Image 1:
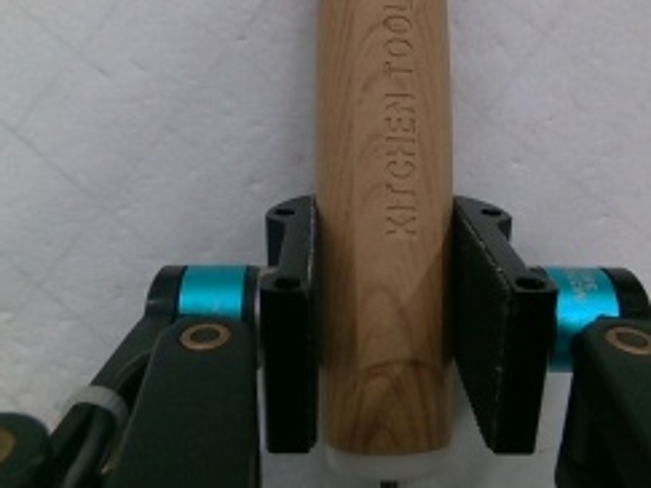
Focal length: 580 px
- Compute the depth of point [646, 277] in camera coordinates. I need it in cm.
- 10.9 centimetres
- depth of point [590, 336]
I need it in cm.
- 6.8 centimetres
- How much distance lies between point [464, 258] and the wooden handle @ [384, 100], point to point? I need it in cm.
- 2.5 centimetres
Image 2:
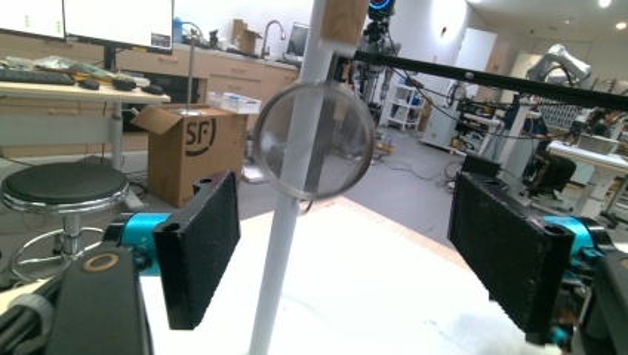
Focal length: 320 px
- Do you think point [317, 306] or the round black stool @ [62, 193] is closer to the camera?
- point [317, 306]
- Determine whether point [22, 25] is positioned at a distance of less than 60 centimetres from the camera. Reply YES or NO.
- NO
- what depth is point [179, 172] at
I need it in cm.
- 175.1 centimetres
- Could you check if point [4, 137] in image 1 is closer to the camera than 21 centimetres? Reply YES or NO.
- YES
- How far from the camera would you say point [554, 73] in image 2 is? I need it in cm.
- 250.8 centimetres
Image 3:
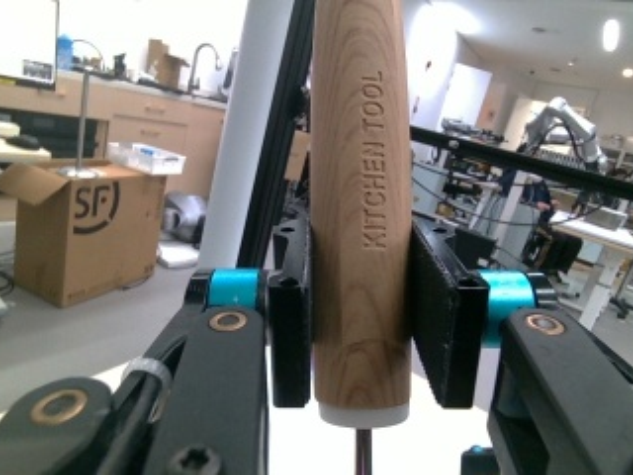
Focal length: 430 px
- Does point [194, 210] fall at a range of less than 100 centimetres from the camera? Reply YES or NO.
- NO
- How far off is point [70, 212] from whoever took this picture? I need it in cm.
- 158.9 centimetres
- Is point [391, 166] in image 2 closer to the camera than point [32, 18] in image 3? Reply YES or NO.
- NO
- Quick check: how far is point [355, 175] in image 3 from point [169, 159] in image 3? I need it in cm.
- 202.8 centimetres
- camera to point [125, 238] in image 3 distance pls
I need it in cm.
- 189.6 centimetres
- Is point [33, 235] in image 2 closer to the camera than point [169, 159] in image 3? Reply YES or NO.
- YES
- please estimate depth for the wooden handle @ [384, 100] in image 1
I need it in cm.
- 8.0 centimetres
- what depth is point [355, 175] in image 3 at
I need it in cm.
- 8.1 centimetres
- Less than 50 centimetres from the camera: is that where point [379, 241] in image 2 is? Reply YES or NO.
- NO
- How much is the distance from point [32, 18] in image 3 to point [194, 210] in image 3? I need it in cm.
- 123.1 centimetres
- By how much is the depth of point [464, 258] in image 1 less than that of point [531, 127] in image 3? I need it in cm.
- 268.2 centimetres
